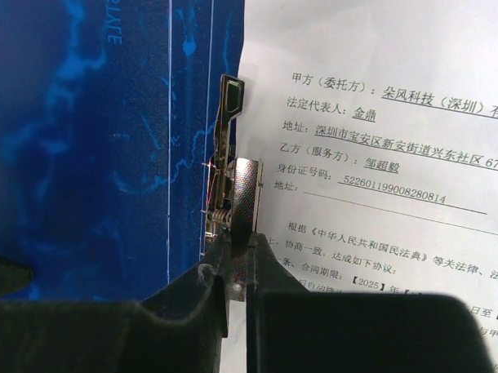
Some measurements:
(1) Would lining up on the sheet at (420, 126) mean heading right? Write 1 for yes and 0 for no.
Solution: 1
(2) In the approach direction, what's the distance between the fingertips and the sheet at (420, 126) (meters)? Just the number.
Solution: 0.021
(3) Depth to the blue cover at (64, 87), please. I need it in meters. Just the number.
Solution: 0.173
(4) how much left or right till im lined up with the blue cover
I need it in meters. Just the number. Positive means right.
Solution: -0.087
